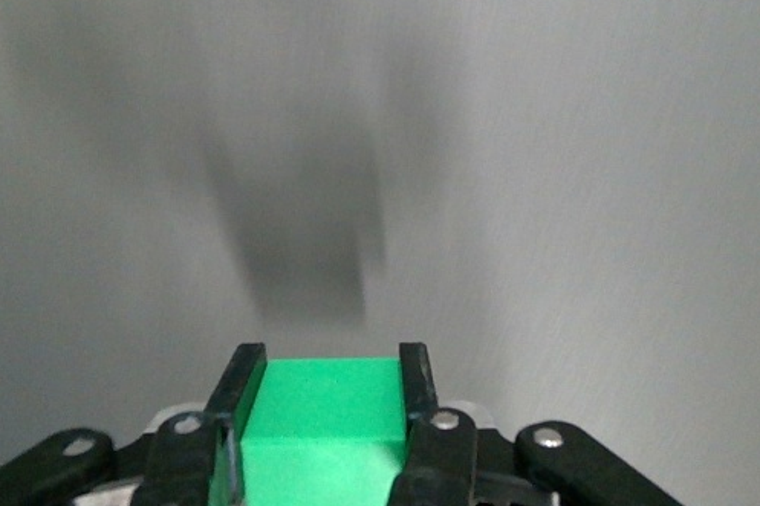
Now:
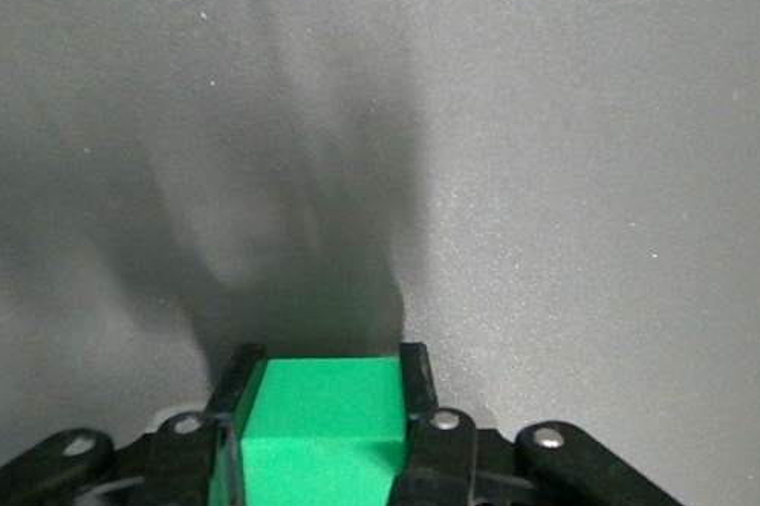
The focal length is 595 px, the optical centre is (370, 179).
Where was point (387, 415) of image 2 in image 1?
moved
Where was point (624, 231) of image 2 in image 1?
out of view
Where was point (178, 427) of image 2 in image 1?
on the gripper
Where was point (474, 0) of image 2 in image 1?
hidden
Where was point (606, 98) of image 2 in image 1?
out of view
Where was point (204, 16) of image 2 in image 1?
hidden
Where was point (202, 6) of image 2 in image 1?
hidden
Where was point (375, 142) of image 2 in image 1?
out of view
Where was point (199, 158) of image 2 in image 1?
out of view
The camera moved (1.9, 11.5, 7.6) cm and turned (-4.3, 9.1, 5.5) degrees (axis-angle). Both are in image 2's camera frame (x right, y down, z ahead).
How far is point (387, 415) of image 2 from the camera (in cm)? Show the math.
Same point in image 1: it moved, so can't triangulate
Depth by eye ≈ 12.9 cm
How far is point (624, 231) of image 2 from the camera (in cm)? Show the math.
Same point in image 1: out of view, so can't triangulate
Depth by eye ≈ 17.1 cm
